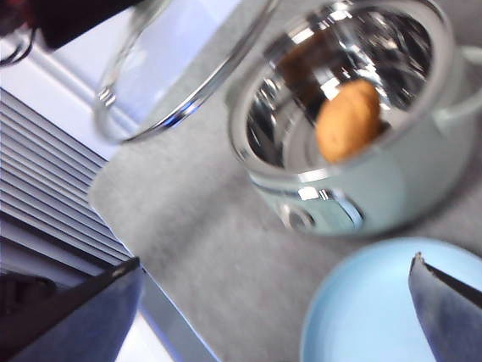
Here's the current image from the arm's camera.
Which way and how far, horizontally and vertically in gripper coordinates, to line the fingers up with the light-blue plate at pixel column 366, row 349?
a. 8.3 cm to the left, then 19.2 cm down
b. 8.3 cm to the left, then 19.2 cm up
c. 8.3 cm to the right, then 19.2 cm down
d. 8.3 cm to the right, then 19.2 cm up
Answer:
c. 8.3 cm to the right, then 19.2 cm down
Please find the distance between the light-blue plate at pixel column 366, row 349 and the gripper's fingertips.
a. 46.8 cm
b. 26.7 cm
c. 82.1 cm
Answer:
b. 26.7 cm
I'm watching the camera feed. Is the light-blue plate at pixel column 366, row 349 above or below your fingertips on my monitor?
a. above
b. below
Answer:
b. below
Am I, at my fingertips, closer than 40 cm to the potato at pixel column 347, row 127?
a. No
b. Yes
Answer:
b. Yes
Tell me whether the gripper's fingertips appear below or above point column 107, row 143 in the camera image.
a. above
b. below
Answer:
b. below
